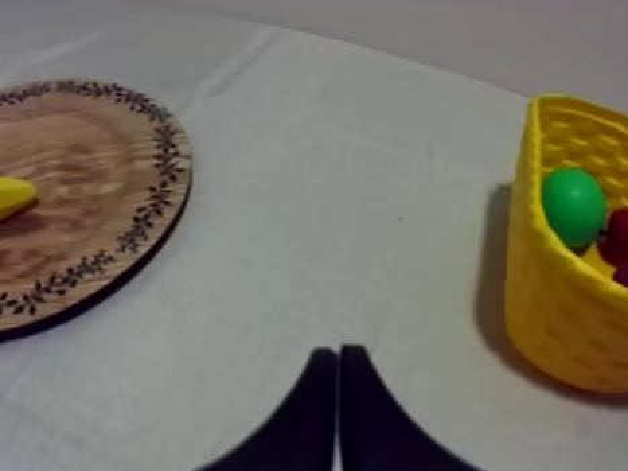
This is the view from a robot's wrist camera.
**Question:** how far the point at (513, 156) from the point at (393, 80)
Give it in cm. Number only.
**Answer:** 16.2

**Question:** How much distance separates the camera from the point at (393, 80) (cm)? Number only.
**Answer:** 55.9

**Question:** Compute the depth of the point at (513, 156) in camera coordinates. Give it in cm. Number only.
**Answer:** 48.5

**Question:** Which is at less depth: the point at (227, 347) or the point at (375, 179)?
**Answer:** point at (227, 347)

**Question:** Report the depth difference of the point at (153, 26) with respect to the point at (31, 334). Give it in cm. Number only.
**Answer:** 30.7

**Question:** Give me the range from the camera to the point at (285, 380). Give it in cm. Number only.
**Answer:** 29.3

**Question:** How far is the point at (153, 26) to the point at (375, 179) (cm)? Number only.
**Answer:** 37.0

